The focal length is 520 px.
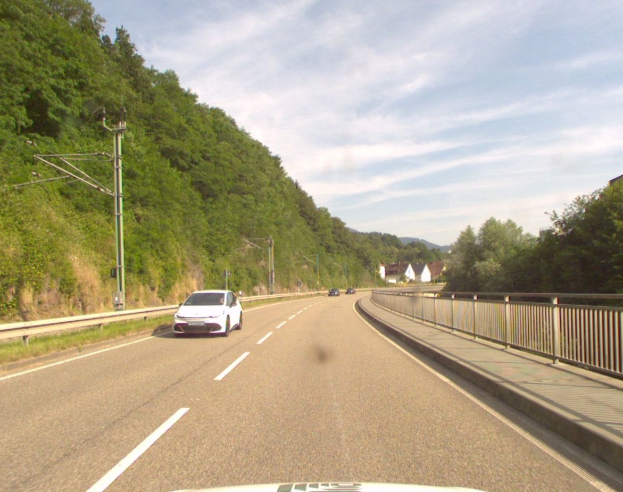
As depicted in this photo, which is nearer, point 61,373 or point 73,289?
point 61,373

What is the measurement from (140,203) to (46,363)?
42444mm

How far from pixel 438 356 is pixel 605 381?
4103mm

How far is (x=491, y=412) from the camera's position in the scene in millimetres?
6176

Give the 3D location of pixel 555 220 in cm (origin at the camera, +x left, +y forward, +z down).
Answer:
(-3063, 6545, -303)

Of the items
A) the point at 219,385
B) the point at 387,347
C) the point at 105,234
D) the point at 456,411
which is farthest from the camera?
the point at 105,234

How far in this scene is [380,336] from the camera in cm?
1641

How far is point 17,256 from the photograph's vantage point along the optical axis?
2774 centimetres

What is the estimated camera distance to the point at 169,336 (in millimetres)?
17076

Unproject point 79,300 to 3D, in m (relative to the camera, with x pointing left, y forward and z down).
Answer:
(14.65, 32.24, 3.42)

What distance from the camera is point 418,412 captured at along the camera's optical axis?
245 inches

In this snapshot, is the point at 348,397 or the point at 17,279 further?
the point at 17,279

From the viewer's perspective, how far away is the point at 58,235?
1277 inches

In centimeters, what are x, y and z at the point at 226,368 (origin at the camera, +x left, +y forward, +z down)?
(165, 983, 236)

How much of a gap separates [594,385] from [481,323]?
19.7ft

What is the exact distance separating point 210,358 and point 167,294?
37.8 m

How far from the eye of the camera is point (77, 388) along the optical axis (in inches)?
314

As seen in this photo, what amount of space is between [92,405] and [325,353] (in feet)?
20.4

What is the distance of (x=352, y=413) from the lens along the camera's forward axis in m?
6.10

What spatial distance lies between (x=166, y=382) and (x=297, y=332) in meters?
10.2

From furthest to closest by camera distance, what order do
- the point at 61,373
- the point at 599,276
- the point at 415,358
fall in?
the point at 599,276 > the point at 415,358 > the point at 61,373

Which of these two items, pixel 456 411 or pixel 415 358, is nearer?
pixel 456 411

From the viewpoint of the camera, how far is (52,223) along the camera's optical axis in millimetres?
33783
